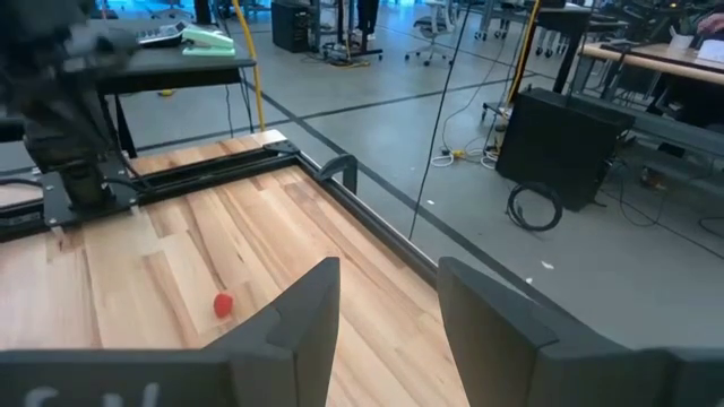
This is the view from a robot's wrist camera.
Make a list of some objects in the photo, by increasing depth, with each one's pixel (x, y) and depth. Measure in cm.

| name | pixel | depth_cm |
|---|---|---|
| red strawberry | [223, 303] | 45.0 |
| wooden desk | [184, 271] | 50.8 |
| wooden desk | [658, 58] | 193.3 |
| coiled black cable | [514, 213] | 208.7 |
| black computer tower | [565, 144] | 210.4 |
| white cup | [678, 42] | 218.0 |
| black computer tower | [290, 20] | 489.2 |
| white office chair | [442, 18] | 526.4 |

